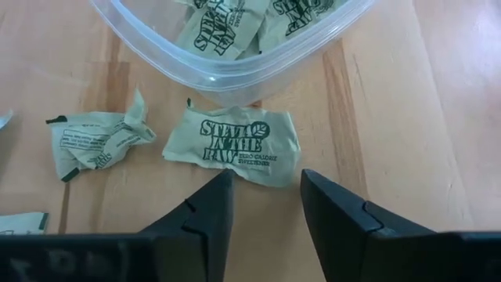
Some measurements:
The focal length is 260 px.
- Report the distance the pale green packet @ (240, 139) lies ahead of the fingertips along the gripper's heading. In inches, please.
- 0.4 in
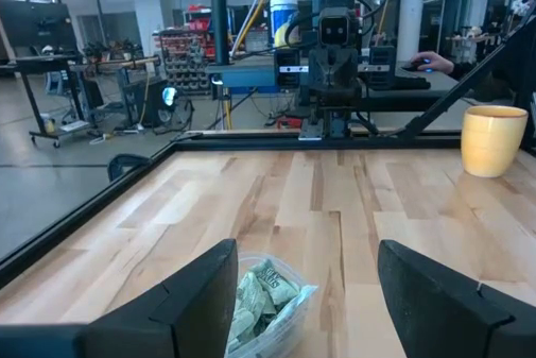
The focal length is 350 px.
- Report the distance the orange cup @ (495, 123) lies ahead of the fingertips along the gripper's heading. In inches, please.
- 14.0 in
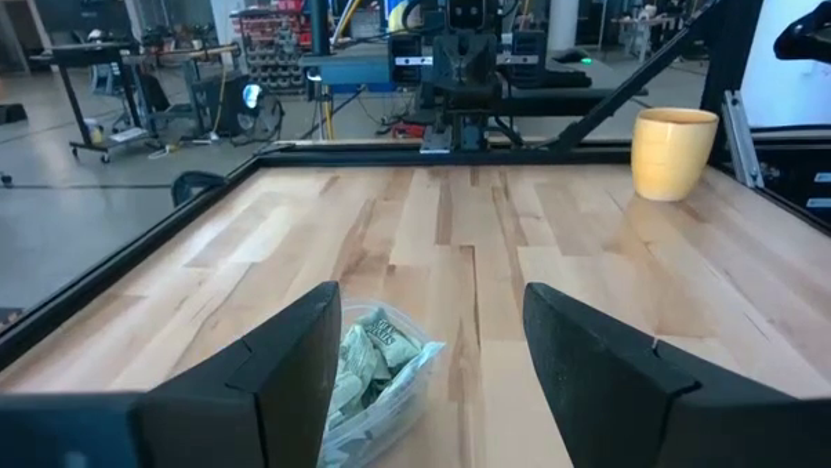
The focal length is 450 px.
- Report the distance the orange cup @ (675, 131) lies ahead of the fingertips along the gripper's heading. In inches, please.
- 13.1 in
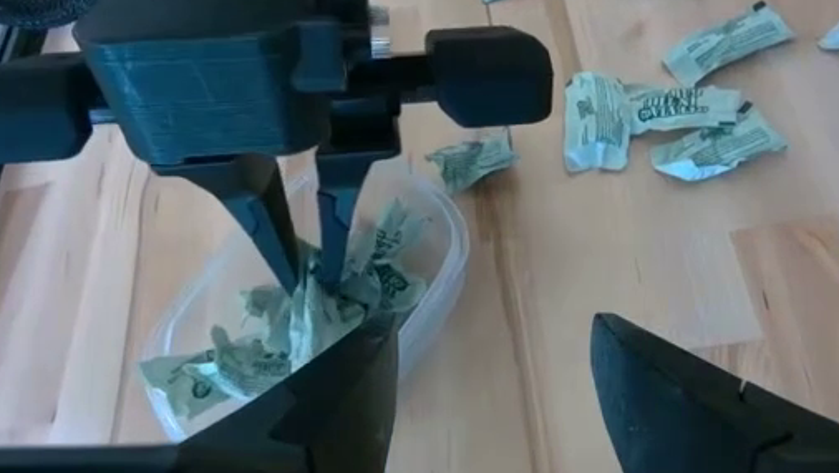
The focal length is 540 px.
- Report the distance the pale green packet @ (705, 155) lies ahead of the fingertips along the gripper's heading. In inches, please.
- 5.7 in
